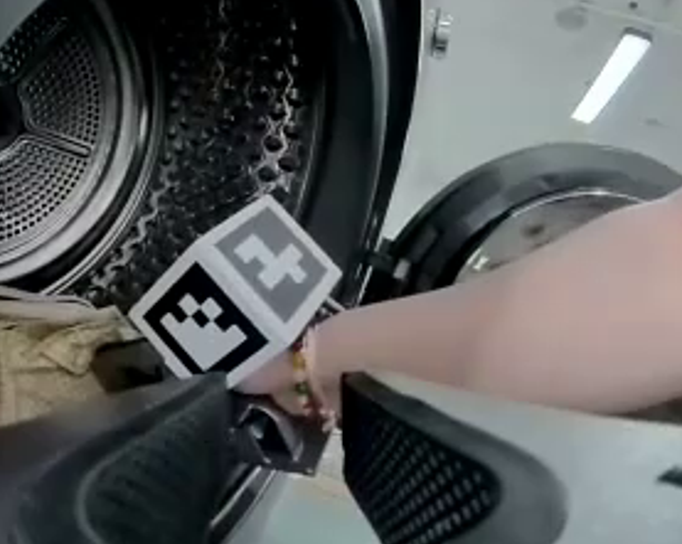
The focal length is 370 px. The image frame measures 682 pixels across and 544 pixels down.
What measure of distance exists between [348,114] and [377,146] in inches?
1.99

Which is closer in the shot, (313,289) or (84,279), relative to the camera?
(313,289)

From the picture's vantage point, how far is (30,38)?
361 millimetres

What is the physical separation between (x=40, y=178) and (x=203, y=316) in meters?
0.533

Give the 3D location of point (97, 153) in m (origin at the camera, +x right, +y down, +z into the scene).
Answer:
(-0.420, -0.193, 0.535)

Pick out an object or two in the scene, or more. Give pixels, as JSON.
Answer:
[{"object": "bare forearm", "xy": [562, 301]}]

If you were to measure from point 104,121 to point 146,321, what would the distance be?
52.5 cm

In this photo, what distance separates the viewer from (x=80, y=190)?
0.538 meters

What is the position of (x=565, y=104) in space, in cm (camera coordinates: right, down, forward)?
(222.3, -151.4, 315.7)

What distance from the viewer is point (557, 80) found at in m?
2.830

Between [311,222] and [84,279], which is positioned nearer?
[311,222]

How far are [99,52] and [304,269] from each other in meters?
0.559

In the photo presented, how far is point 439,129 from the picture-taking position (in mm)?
4645

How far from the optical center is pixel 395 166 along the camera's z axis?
433 mm

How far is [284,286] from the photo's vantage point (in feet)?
0.642

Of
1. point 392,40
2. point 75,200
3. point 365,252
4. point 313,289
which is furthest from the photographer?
point 75,200

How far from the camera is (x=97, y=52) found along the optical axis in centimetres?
45.2

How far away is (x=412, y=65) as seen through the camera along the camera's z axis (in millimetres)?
337
